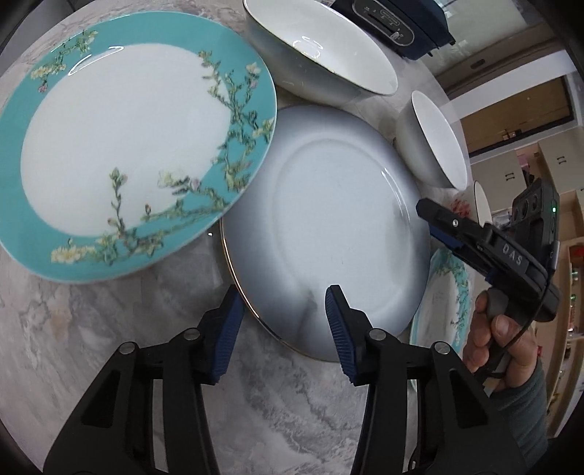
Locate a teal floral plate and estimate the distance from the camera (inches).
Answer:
(120, 146), 4.3 inches
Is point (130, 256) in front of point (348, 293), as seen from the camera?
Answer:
yep
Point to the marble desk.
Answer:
(110, 329)
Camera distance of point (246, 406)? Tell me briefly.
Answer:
I'd estimate 4.7 inches.
